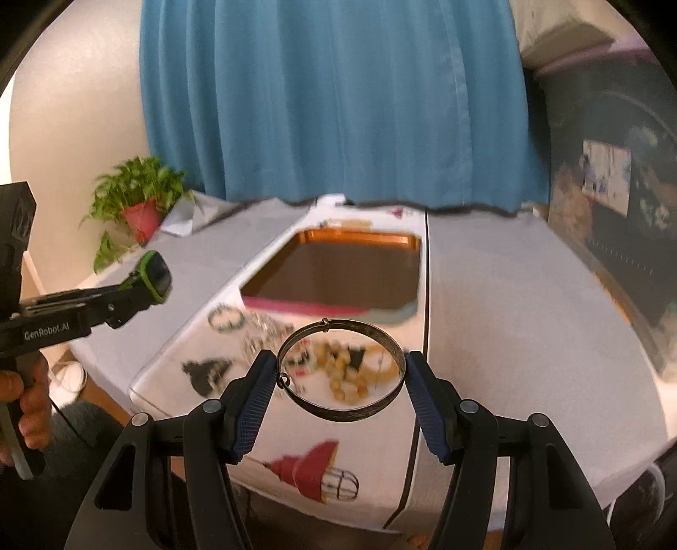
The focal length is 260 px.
In this image, the depth of the spot at (362, 490) is roughly 146 millimeters.
The distance from the camera to the spot at (397, 494) is 140 millimeters.
Of the spot at (430, 113) and the spot at (297, 221), the camera is farther from the spot at (297, 221).
The camera sees the spot at (403, 324) at a depth of 294 millimeters.
The camera is separated from the spot at (259, 202) by 819 millimeters.
Measured in 3D, the distance from the spot at (403, 324) to the spot at (430, 113) is 472 millimeters.
Measured point to point, the spot at (380, 221) and the spot at (297, 221) are 211 millimeters apart.
The camera depth at the spot at (380, 221) is 587 millimeters.
